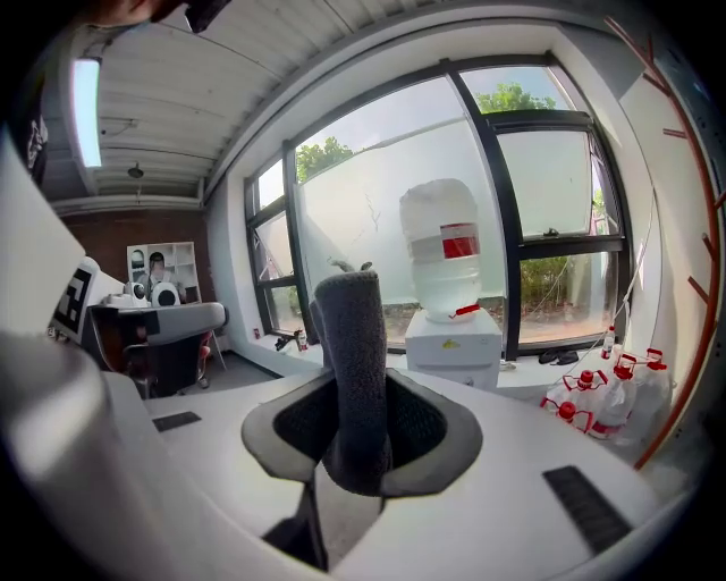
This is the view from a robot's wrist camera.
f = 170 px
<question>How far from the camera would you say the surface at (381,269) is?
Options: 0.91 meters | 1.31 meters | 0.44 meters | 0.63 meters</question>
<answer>1.31 meters</answer>
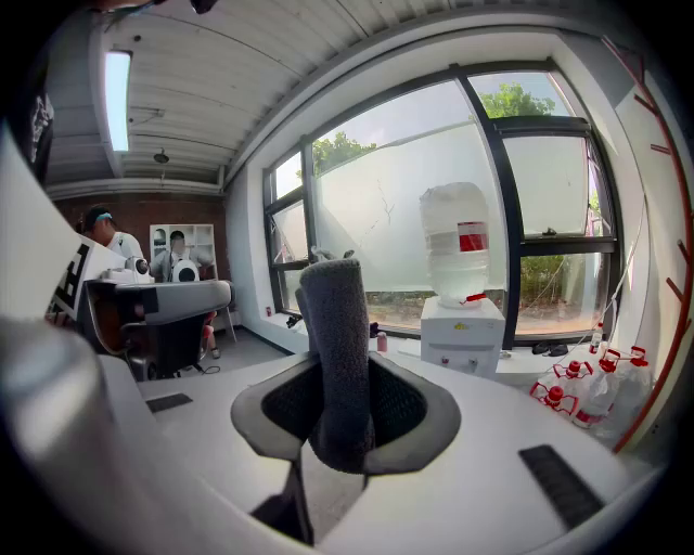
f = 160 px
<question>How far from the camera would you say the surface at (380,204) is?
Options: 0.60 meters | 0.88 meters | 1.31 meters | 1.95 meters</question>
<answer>1.31 meters</answer>
